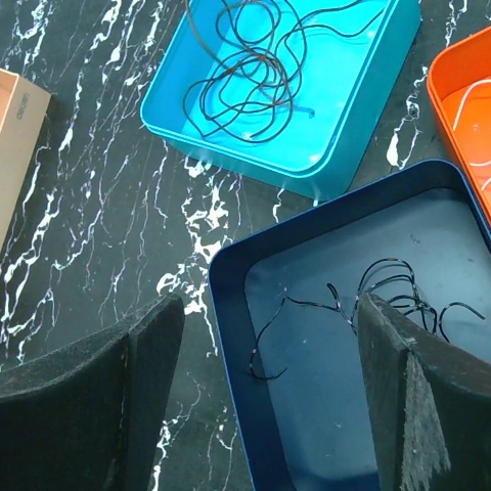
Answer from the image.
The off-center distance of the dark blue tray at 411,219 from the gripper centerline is 3.8 inches right.
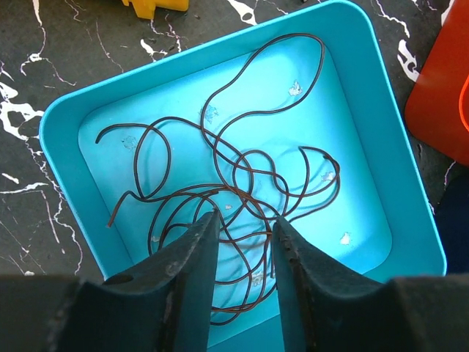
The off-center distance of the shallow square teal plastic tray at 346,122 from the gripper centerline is 2.9 inches right.
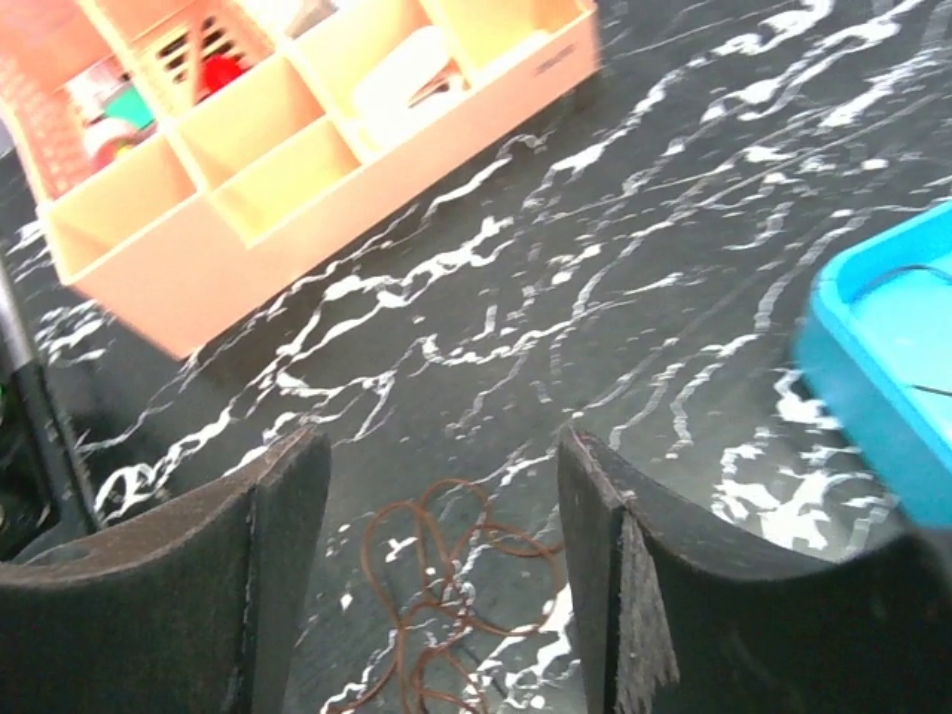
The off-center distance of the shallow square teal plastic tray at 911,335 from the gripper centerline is 8.2 inches right.
